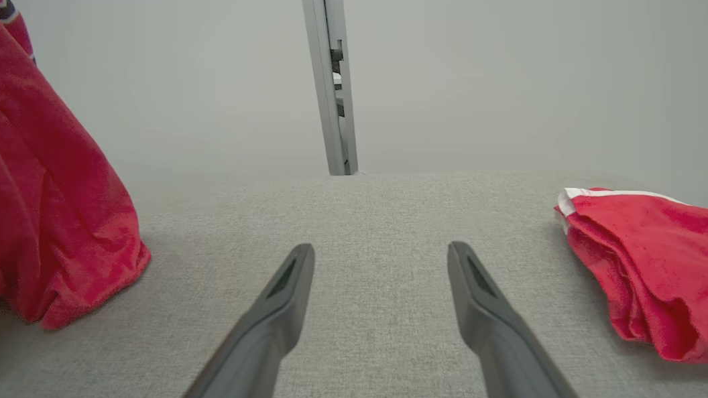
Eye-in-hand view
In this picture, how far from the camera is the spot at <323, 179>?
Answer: Approximately 42.6 cm
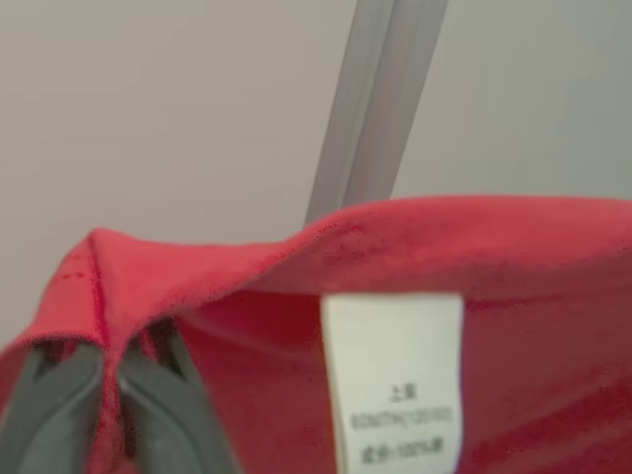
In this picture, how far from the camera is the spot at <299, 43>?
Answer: Approximately 38.3 cm
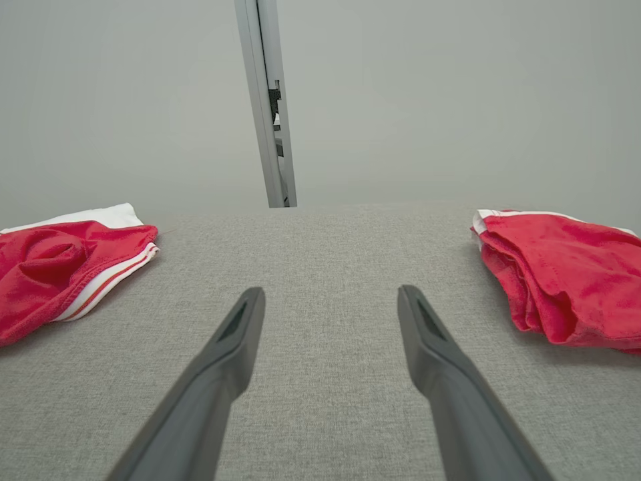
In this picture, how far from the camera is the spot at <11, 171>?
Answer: Approximately 73.9 cm
